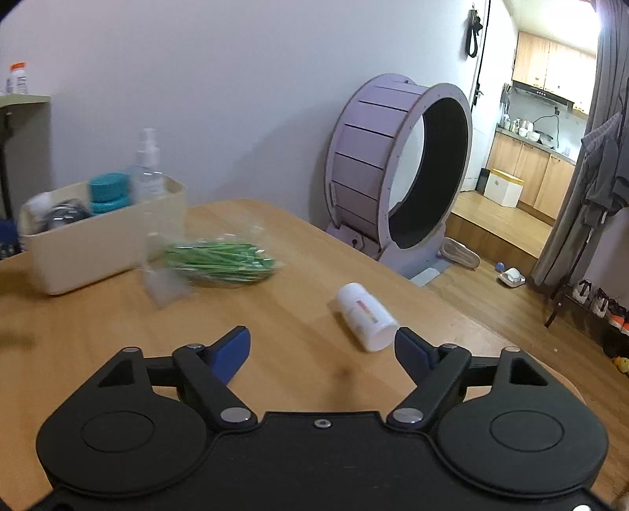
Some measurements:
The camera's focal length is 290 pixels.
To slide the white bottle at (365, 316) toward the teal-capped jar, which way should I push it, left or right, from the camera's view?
left

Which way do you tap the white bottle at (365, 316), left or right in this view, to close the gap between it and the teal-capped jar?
left

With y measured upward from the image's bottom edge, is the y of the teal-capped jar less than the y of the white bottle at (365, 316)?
no

